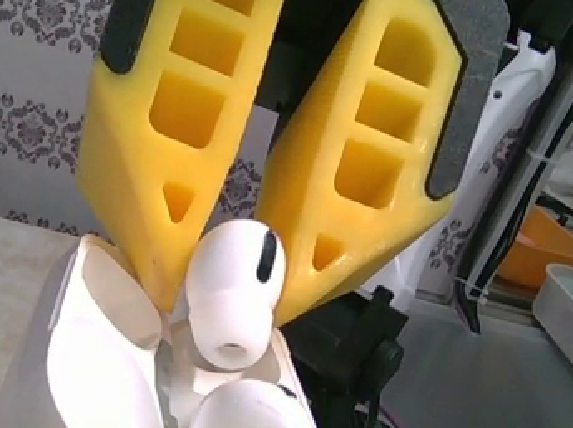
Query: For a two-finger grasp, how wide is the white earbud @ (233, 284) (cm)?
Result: 1.4 centimeters
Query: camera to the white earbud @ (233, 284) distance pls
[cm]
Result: 9.4 centimeters
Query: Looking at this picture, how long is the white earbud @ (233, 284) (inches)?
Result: 0.9 inches
